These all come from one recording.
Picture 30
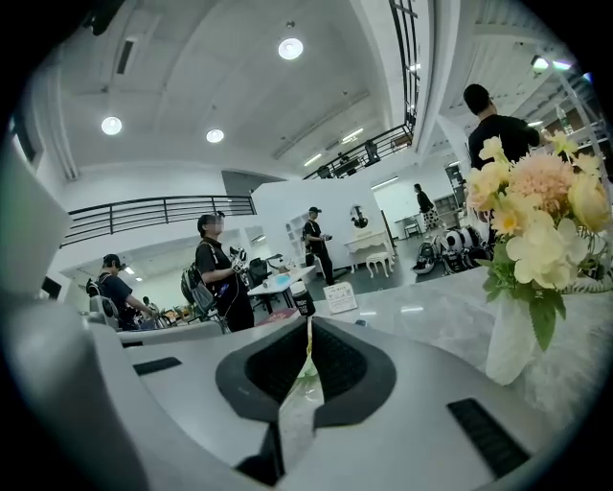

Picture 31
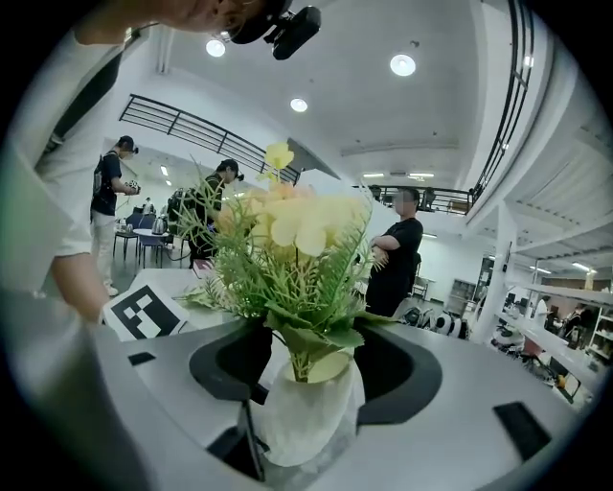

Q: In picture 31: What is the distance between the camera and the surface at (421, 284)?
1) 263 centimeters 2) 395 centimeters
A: 2)
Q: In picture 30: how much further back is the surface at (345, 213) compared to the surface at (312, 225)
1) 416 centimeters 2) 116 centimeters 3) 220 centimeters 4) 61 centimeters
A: 4)
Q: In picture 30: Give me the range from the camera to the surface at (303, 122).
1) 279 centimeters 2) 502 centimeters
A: 2)
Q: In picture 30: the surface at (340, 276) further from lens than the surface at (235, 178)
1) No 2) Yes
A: 1)
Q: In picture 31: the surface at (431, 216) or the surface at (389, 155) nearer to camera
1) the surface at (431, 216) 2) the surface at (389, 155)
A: 1)
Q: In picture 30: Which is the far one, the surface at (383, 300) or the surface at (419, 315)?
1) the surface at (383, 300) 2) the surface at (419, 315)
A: 1)
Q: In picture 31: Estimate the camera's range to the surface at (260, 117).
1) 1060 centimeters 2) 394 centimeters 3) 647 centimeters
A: 2)
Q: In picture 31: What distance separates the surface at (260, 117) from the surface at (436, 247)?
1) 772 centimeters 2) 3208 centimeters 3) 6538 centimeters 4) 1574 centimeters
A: 1)
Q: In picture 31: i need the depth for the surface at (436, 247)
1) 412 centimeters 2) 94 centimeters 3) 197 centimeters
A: 1)
